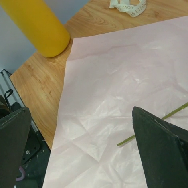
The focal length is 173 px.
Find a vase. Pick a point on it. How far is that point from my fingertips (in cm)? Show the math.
Where the fingertips would meet: at (74, 111), depth ≈ 14.9 cm
Vase: at (33, 23), depth ≈ 48.6 cm
Ahead = object depth - fingertip depth = 48.6 - 14.9 = 33.7 cm
Right of the fingertips ≈ -13.0 cm
Down from the fingertips ≈ -20.8 cm
Distance = sqrt(ahead^2 + right^2 + down^2) = sqrt(33.7^2 + (-13.0)^2 + (-20.8)^2) = 41.7 cm
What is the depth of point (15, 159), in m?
0.12
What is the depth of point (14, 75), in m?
0.65
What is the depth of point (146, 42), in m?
0.45
